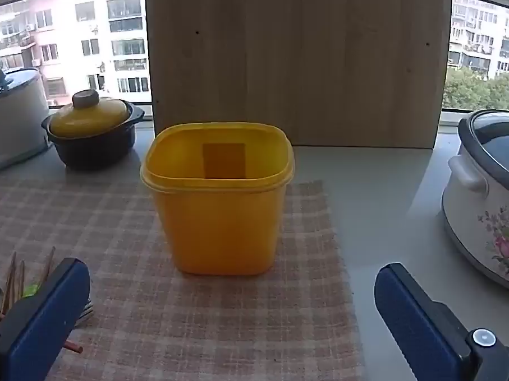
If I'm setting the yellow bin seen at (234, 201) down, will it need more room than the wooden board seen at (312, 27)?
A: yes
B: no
B: no

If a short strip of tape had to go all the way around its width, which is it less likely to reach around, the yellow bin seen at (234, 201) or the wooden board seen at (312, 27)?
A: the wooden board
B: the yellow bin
A: the wooden board

